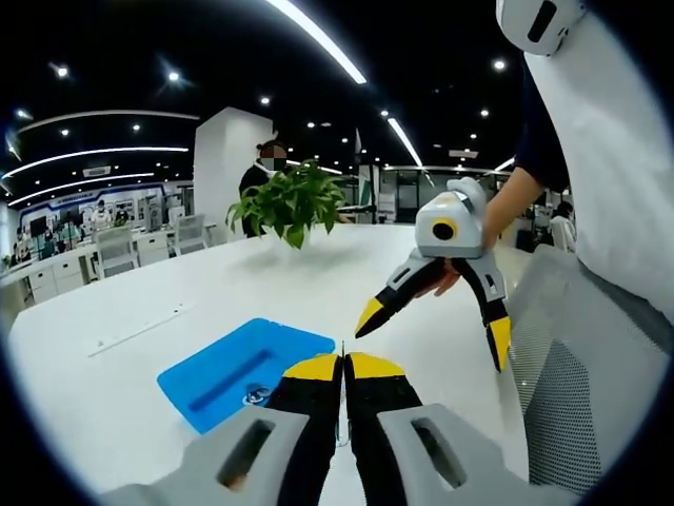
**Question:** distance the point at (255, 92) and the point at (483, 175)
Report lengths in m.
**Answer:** 5.49 m

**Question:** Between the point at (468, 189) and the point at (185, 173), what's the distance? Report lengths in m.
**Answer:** 6.10 m

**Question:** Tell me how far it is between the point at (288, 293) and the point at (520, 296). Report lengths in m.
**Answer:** 0.47 m

